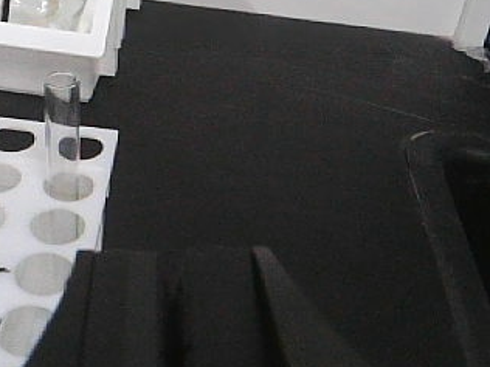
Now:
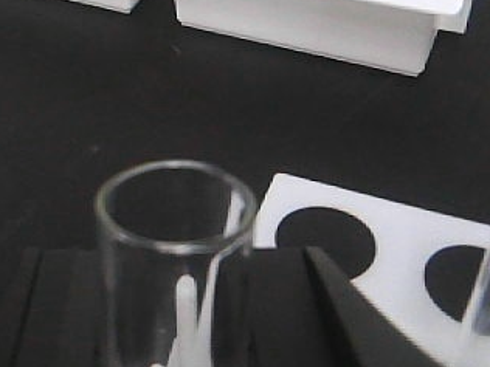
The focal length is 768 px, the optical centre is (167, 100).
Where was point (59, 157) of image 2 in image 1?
out of view
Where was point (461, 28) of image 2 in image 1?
[112, 72]
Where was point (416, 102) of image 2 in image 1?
[87, 115]
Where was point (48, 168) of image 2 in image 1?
out of view
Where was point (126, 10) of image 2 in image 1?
out of view
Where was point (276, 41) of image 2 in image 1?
out of view
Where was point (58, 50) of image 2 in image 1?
out of view
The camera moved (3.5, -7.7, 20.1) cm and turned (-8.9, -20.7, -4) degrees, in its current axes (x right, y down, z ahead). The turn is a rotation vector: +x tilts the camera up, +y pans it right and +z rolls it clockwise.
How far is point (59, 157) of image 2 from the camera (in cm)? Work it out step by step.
Same point in image 1: out of view, so can't triangulate
Depth: about 34.8 cm
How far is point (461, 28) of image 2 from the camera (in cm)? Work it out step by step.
Same point in image 1: (112, 72)
Lens distortion: small
Corrected for the turn = (112, 72) rotated by (8.9, 20.7, 4) degrees = (405, -48)
Parallax in y = -48 - 28 = -76 px
Pixels from centre = -48 - 100 = -148 px
Depth = (focal length * move down - pixels from centre * move ahead) / parallax = (768 * (-7.7) - (-148) * 20.1) / (-76) = (-5913.6 - (-2974.8)) / (-76) = -2938.8 / (-76) = 38.7 cm
